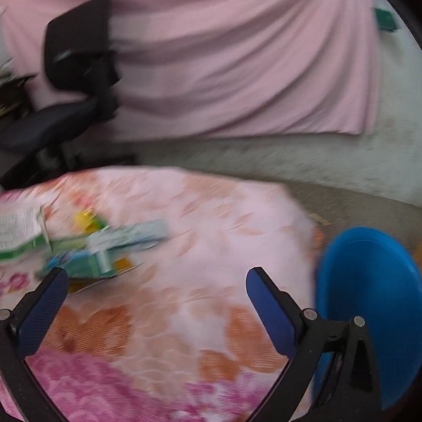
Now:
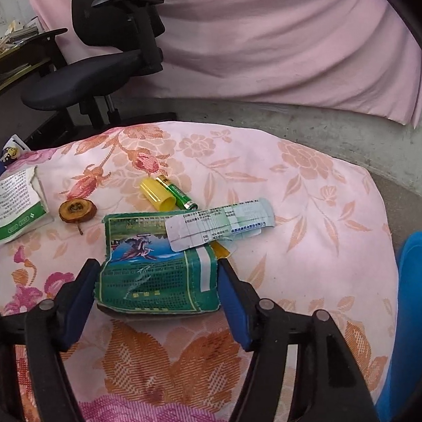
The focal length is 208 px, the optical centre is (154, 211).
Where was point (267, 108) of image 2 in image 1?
[219, 143]
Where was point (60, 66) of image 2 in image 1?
[30, 110]
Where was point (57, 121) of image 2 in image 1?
[27, 163]
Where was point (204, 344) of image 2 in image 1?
[105, 313]
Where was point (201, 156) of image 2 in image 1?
[122, 193]
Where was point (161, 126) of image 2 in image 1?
[99, 172]
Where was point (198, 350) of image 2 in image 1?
[99, 317]
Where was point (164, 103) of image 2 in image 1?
[124, 146]
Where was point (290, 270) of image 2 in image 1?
[176, 267]
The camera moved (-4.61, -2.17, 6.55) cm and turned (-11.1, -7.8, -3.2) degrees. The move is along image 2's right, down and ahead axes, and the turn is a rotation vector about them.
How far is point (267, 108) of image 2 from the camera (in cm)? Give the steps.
Match in image 1: (219, 143)
Lens distortion: too large to triangulate
Estimated depth ≈ 78.4 cm
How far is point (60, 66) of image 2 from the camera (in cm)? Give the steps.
Match in image 1: (30, 110)
Lens distortion: too large to triangulate
Estimated depth ≈ 71.5 cm
